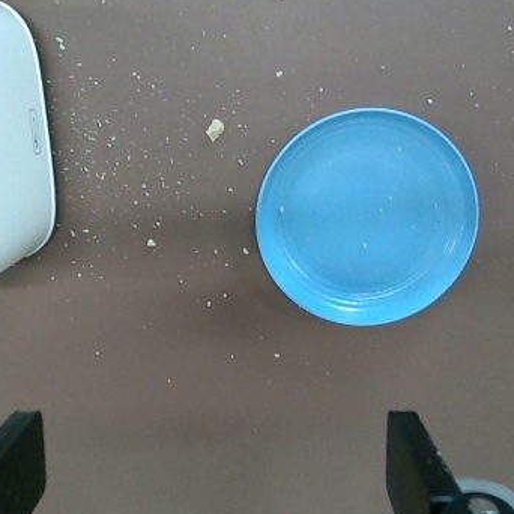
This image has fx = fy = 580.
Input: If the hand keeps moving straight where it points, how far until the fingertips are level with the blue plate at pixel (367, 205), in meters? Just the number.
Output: 0.370
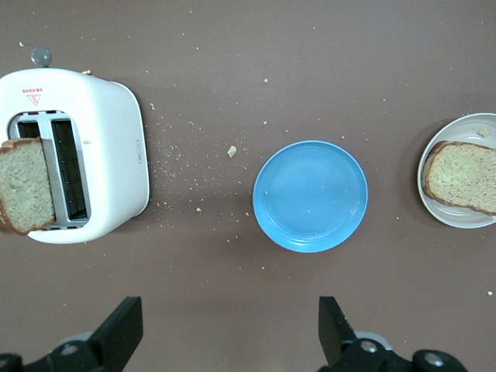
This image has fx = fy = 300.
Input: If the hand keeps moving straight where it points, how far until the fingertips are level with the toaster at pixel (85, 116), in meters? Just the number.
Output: 0.206
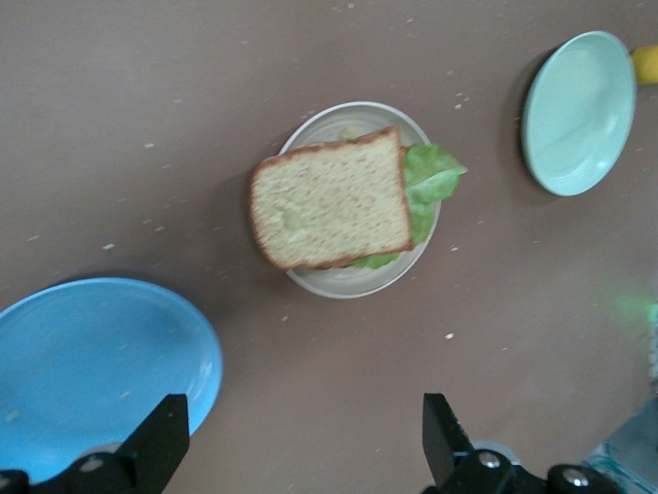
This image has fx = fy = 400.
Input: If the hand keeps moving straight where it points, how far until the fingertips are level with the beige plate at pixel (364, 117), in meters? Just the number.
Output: 0.248
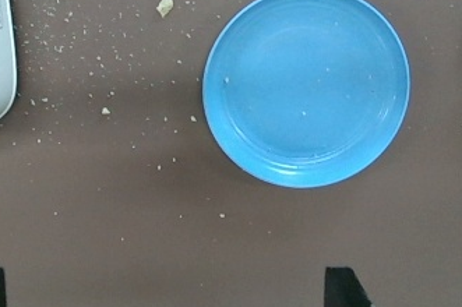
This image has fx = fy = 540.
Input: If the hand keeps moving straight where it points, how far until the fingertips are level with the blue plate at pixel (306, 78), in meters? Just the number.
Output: 0.371
